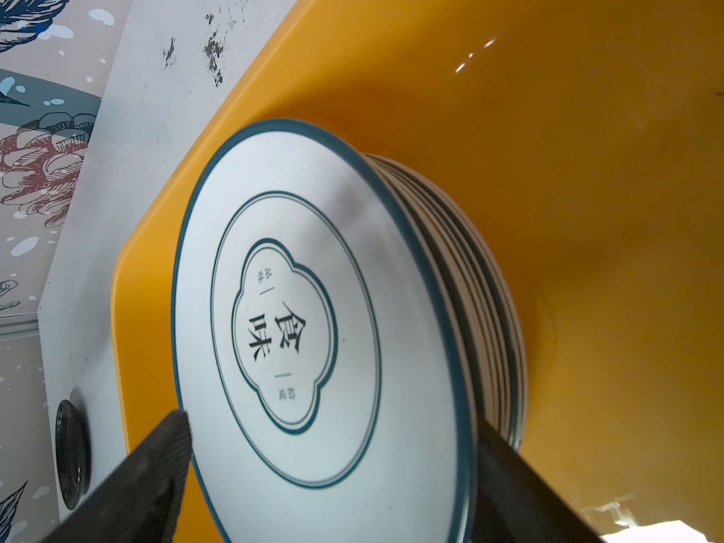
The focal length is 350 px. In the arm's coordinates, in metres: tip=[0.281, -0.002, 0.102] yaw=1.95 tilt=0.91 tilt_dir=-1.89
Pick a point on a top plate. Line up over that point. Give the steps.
Top plate: pixel (323, 389)
Where the gripper would land: (376, 397)
Gap right in the picture ≈ -0.028 m
Gap up in the picture ≈ -0.005 m, ignoring height (the point only appears above the landing spot because of the viewpoint)
Picture right, in the arm's axes = (cos(yaw), sin(yaw)) = (cos(1.95), sin(1.95)) = (-0.370, 0.929)
Picture up, in the arm's axes = (-sin(yaw), cos(yaw)) = (-0.929, -0.370)
Move = gap right × picture right + gap up × picture up = -0.028 × (-0.370, 0.929) + (-0.005) × (-0.929, -0.370) = (0.015, -0.024) m
New position = tip + move = (0.281, -0.002) + (0.015, -0.024) = (0.296, -0.026) m
Length of the move = √(0.015² + (-0.024)²) = 0.028 m
Lined up before the move (within 0.02 m)? 0.028 ≥ 0.02, so no
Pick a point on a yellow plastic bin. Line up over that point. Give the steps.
Yellow plastic bin: pixel (586, 72)
Where the gripper would land: (376, 397)
Gap right in the picture ≈ 0.052 m
Gap up in the picture ≈ 0.104 m
Picture right, in the arm's axes = (cos(yaw), sin(yaw)) = (cos(1.95), sin(1.95)) = (-0.370, 0.929)
Picture up, in the arm's axes = (-sin(yaw), cos(yaw)) = (-0.929, -0.370)
Move = gap right × picture right + gap up × picture up = 0.052 × (-0.370, 0.929) + 0.104 × (-0.929, -0.370) = (-0.116, 0.010) m
New position = tip + move = (0.281, -0.002) + (-0.116, 0.010) = (0.165, 0.008) m
Length of the move = √((-0.116)² + 0.010²) = 0.116 m
Lined up before the move (within 0.02 m)? 0.116 ≥ 0.02, so no
